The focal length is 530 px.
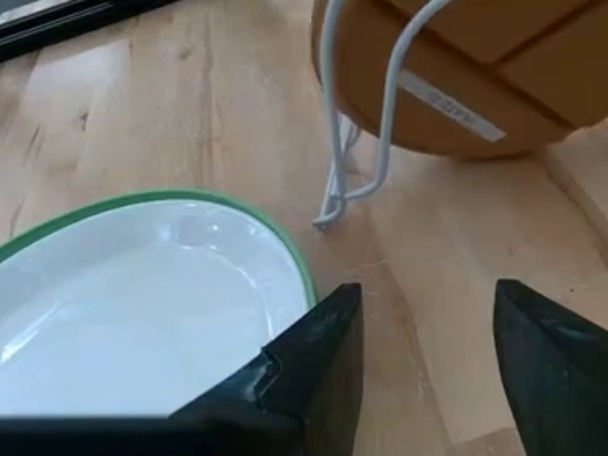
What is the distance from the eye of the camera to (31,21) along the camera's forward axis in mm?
733

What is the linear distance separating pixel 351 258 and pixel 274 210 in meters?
0.075

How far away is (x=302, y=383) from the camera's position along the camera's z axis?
0.065 meters

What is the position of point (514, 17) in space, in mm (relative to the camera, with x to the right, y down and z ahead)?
(96, -97, 229)

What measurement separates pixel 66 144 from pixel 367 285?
35.1 centimetres

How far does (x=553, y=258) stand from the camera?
0.268 m

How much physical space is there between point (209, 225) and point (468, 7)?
0.598 feet

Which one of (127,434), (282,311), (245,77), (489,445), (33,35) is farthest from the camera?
(33,35)

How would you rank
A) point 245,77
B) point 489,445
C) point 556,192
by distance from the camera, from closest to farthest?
point 489,445
point 556,192
point 245,77

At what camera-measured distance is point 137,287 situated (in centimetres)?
32.2

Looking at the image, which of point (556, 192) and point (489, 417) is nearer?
point (489, 417)

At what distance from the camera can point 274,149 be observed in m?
0.412

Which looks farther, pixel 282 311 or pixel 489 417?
pixel 282 311

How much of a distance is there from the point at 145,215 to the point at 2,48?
1.691ft

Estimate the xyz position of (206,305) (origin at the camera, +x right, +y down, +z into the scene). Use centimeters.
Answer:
(-5.1, 4.2, 29.6)

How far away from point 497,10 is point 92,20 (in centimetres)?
60.8

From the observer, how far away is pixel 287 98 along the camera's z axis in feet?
1.489

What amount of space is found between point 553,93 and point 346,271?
152mm

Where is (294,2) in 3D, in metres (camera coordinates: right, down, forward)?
(-0.009, -0.247, 0.581)

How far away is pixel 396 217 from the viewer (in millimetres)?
325

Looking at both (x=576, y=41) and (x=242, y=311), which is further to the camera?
(x=242, y=311)

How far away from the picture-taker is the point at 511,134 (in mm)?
299

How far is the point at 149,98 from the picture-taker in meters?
0.530
